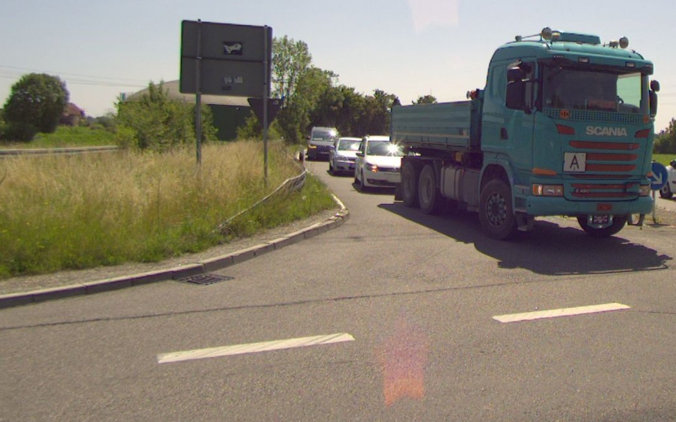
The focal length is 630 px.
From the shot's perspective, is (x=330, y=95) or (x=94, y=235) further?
(x=330, y=95)

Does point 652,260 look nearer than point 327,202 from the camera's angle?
Yes

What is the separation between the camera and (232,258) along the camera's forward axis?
29.0ft

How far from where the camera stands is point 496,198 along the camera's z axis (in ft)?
35.0

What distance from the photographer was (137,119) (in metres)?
40.8

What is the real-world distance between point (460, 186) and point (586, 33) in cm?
357

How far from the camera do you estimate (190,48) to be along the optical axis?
15.0 metres

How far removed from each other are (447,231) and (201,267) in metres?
4.48

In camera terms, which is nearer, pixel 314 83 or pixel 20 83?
pixel 314 83

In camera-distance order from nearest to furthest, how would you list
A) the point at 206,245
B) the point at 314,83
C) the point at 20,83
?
the point at 206,245
the point at 314,83
the point at 20,83

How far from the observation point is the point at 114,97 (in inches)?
1691

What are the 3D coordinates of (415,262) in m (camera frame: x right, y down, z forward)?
(1.06, 0.67, 8.59)

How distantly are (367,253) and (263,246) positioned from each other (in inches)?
60.2

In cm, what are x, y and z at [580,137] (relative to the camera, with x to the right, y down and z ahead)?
(381, -109, 952)

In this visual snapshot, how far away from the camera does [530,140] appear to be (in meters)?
9.64

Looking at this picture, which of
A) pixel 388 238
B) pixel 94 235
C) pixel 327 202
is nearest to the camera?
pixel 94 235

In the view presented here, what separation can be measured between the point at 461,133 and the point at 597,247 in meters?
3.51

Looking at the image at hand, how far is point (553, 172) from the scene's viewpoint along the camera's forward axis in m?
9.59

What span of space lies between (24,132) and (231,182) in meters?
65.1

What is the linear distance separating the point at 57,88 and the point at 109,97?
3667 centimetres

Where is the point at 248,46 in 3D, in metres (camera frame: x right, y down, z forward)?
(-2.03, -3.68, 15.07)

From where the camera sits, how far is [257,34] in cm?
1505

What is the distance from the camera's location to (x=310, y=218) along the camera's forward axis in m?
11.5
